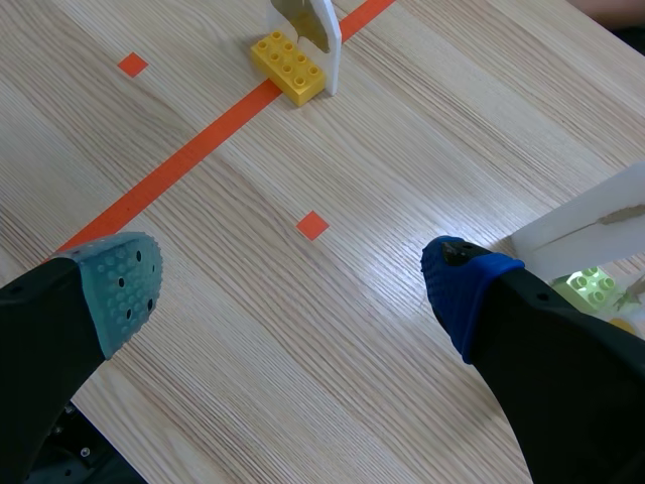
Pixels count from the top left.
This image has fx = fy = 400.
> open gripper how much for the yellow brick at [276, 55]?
Roughly 3.5 cm.
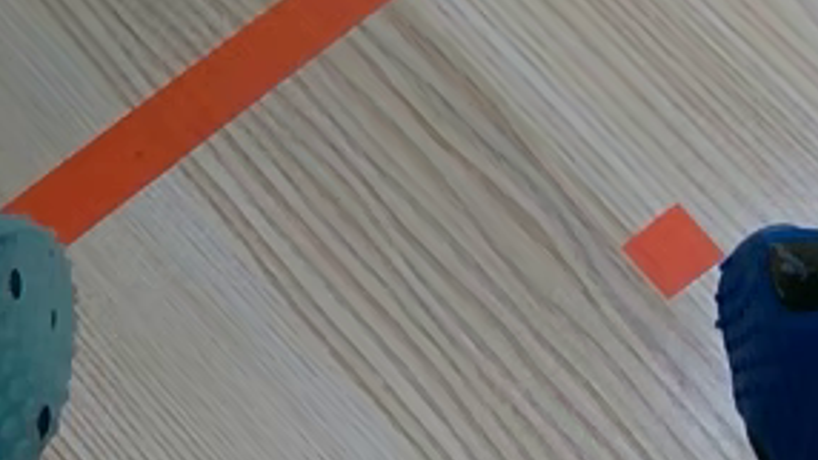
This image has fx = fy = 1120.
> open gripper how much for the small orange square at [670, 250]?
Roughly 2.0 cm.
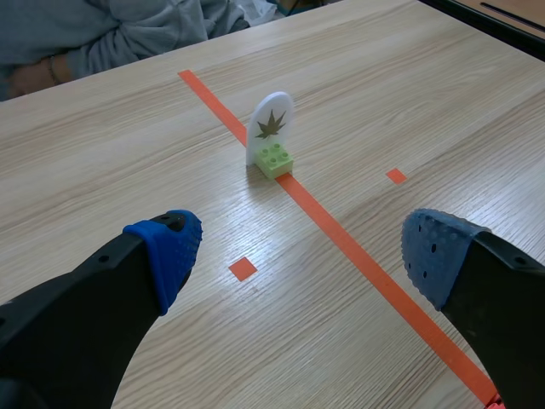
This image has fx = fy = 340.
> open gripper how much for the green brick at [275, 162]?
Roughly 3.6 cm.
